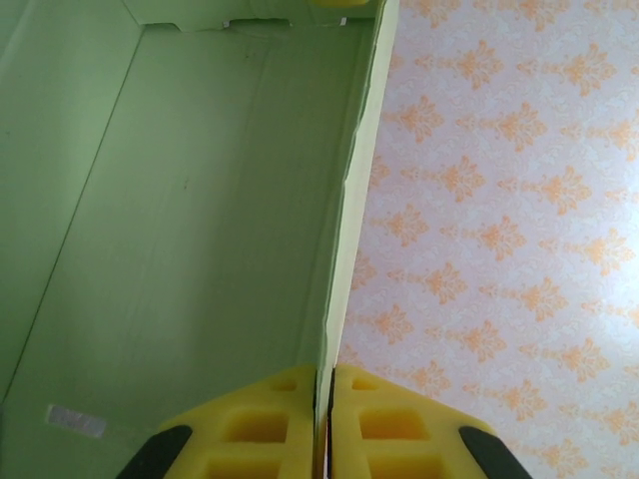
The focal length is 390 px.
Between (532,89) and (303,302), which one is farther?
(532,89)

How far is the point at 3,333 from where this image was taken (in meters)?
0.123

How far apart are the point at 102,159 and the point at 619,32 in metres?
0.563

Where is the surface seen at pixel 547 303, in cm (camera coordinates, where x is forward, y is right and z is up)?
(50.5, 29.2, -8.8)

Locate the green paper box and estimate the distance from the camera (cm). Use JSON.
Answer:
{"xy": [181, 200], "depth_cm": 13.0}

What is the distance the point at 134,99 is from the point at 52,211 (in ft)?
0.160

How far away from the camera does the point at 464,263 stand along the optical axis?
0.524m

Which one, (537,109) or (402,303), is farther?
(402,303)

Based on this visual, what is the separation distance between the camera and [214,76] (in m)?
0.139

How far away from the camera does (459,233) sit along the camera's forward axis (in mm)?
521

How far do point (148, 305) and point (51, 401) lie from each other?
0.140 ft

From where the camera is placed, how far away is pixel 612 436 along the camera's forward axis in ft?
1.656

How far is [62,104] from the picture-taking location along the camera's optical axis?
126 millimetres

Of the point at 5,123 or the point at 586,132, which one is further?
the point at 586,132

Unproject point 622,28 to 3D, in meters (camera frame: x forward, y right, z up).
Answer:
(0.447, 0.345, 0.240)

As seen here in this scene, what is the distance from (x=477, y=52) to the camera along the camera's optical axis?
487 millimetres

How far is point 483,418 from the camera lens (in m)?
0.544

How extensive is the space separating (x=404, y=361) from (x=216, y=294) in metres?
0.494
